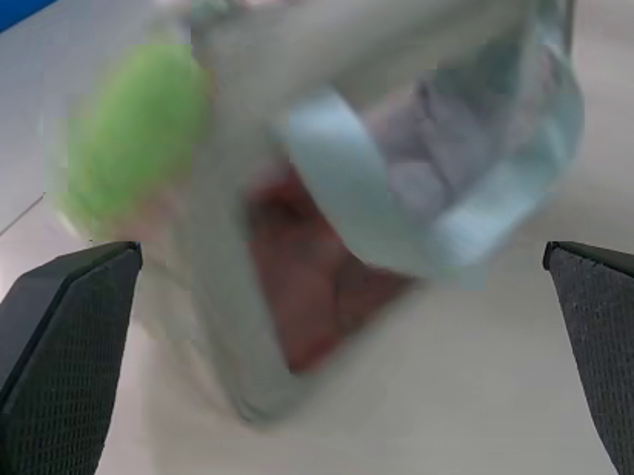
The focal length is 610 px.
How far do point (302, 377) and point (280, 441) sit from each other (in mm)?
31

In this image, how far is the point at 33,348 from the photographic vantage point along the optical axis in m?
0.064

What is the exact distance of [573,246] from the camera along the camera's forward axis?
98mm

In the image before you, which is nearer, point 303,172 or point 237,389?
point 303,172

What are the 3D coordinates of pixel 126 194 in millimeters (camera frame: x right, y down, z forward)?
(-58, -13, 182)

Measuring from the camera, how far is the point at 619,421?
8.4 centimetres

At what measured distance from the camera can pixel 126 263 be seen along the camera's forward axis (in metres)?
0.092

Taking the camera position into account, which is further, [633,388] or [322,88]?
[322,88]

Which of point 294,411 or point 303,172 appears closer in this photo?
point 303,172

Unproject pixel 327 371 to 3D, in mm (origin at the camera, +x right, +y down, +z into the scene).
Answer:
(4, 61, 282)

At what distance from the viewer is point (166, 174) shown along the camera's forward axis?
177 millimetres

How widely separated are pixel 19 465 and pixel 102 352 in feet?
0.075

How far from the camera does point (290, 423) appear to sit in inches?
10.47

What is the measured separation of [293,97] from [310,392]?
0.498ft

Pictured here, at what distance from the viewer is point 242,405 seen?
25.8cm

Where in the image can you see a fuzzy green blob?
(131,132)

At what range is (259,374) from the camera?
0.245 m
